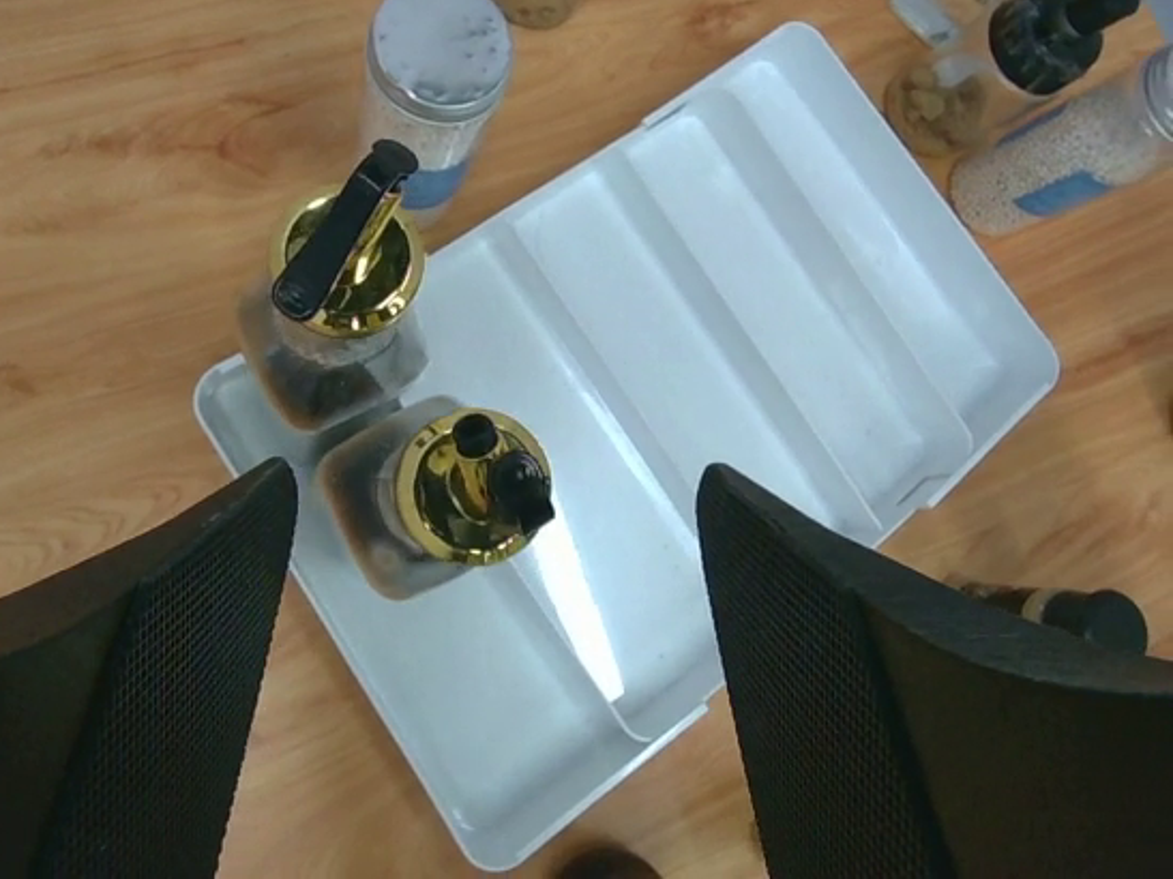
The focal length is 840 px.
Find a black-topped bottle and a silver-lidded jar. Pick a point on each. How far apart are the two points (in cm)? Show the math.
Black-topped bottle: at (974, 86), depth ≈ 49.2 cm
Silver-lidded jar: at (436, 37), depth ≈ 32.7 cm
Offset in the image plane ≈ 30.9 cm
Depth offset = 49.2 − 32.7 = 16.5 cm
Straight-line distance = √(offset in the image plane² + depth offset²) = √(30.9² + 16.5²) = 35.0 cm
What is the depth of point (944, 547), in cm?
50.9
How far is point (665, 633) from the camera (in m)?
0.456
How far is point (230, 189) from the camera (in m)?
0.447
